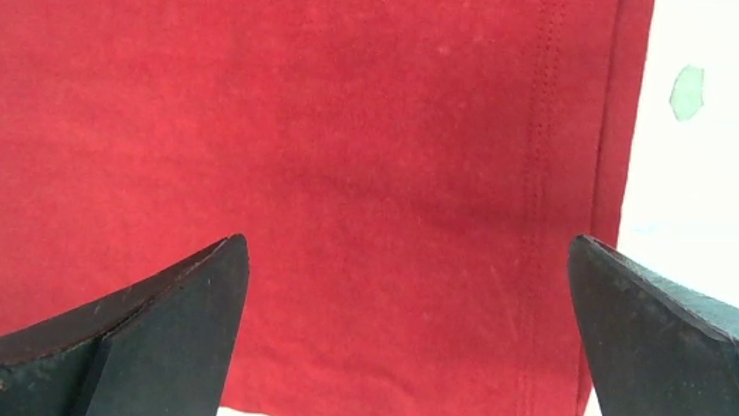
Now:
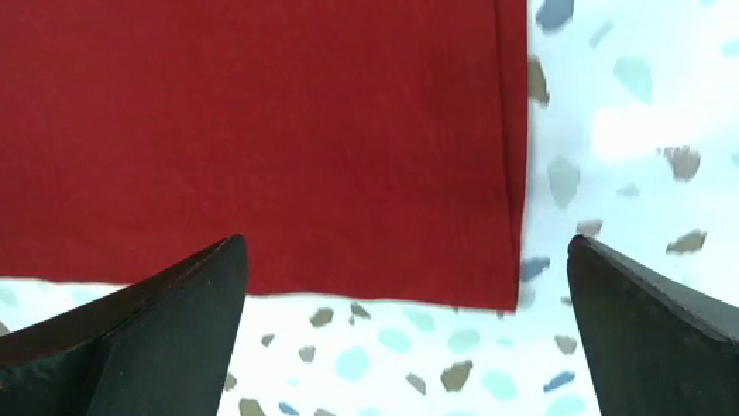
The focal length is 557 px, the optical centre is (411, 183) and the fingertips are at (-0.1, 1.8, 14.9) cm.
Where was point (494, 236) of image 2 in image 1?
[558, 413]
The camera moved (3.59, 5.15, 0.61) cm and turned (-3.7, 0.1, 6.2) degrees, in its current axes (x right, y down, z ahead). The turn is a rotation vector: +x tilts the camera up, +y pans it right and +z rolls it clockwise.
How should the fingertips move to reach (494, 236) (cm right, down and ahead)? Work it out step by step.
Match in image 1: (558, 413)
Lens distortion: small
Corrected for the turn = (558, 413) rotated by (3.7, -0.1, -6.2) degrees = (575, 355)
Disparity in y = 355 - 236 = 119 px
Pixels from centre = 355 - 183 = 172 px
Depth = (focal length * move down - pixels from centre * move ahead) / disparity = (557 * 5.15 - 172 * 0.61) / 119 = (2868.55 - 104.92) / 119 = 2763.63 / 119 = 23.2 cm
Right of the camera = (x - centre x) * depth / focal length = (494 - 411) * 23.2 / 557 = 3.5 cm
Down from the camera = (y - centre y) * depth / focal length = (236 - 183) * 23.2 / 557 = 2.2 cm
From the fingertips = (right, down, depth) - fingertips = (3.5, 2.2, 23.2) - (-0.1, 1.8, 14.9) = (3.6, 0.4, 8.3) cm
Between the fingers? no
